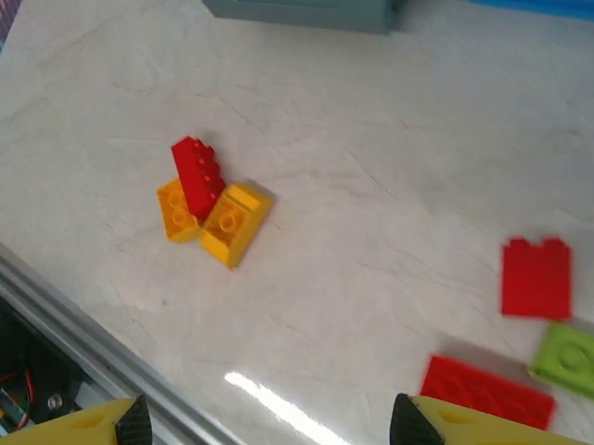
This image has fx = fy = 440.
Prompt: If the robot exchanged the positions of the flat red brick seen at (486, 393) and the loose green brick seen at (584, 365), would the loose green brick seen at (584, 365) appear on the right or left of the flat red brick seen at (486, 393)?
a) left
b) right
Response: a)

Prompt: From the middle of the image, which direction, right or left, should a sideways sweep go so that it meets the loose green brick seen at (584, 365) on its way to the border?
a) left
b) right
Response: b)

